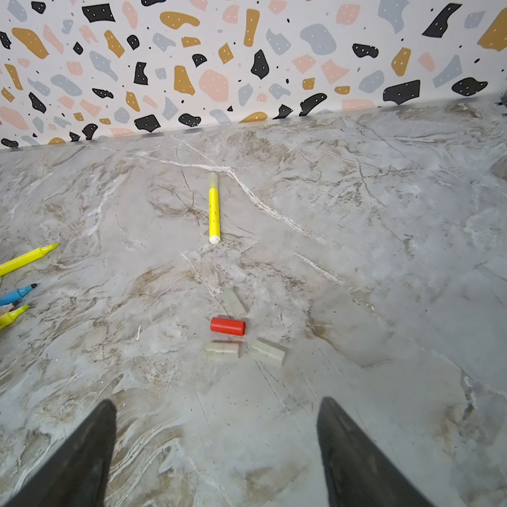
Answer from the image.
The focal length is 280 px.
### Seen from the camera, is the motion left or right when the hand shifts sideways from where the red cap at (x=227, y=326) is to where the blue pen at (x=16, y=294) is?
Left.

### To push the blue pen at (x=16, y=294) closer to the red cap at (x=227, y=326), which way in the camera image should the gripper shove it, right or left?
Right.

